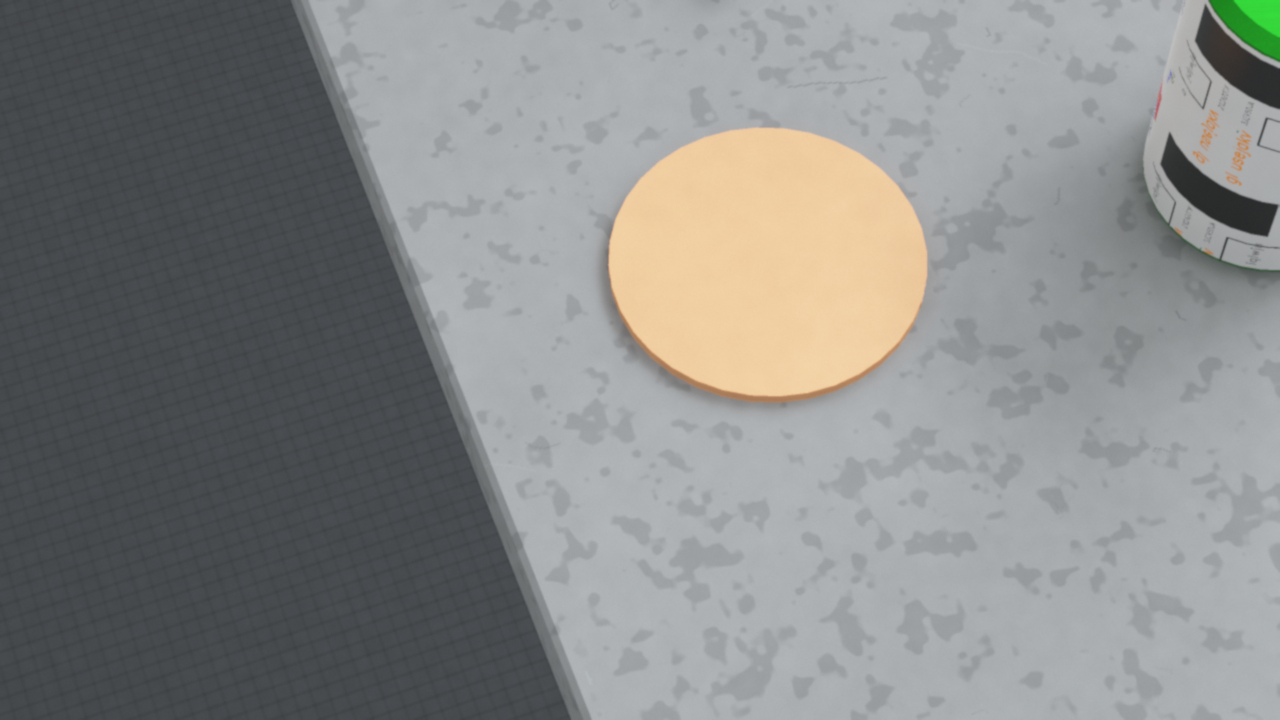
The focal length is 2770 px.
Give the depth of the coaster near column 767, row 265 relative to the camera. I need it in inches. 34
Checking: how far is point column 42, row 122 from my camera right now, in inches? 79
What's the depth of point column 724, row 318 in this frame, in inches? 33
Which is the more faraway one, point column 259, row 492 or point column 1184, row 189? point column 259, row 492
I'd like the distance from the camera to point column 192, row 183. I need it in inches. 77
